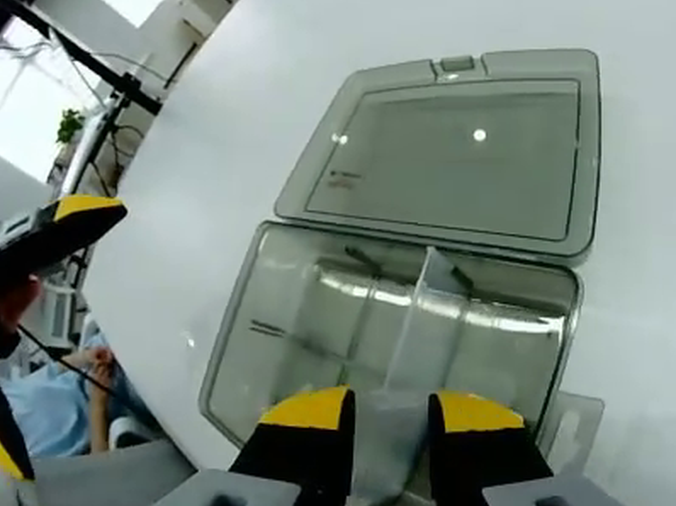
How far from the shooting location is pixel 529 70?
5.94 inches

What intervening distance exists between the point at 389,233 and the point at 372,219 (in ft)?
0.084

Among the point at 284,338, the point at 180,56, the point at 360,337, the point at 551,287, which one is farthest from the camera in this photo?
the point at 180,56

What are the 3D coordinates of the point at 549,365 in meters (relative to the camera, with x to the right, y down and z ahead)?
(0.086, 0.049, 0.125)

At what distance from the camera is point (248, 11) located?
24.41 inches

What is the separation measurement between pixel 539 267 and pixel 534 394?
59 mm

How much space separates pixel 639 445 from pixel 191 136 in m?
0.561

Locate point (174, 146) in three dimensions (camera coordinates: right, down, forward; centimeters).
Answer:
(-26.1, -15.9, 50.5)

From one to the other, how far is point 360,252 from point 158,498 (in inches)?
9.99

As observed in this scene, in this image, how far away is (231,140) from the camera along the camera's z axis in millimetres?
376

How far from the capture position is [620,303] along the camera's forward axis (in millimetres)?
115

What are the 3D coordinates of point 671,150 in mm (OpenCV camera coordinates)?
(161, -49, 113)

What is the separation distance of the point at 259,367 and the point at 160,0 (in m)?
5.391

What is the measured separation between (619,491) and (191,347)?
309 mm

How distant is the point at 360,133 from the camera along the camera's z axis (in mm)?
208

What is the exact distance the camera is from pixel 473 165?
15.6cm

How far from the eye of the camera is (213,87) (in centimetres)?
50.5

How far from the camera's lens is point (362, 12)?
326mm

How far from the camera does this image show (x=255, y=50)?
0.463 meters

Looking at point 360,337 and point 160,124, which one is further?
point 160,124

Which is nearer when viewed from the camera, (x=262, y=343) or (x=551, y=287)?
(x=551, y=287)

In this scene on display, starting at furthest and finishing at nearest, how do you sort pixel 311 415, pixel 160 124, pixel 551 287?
pixel 160 124
pixel 551 287
pixel 311 415
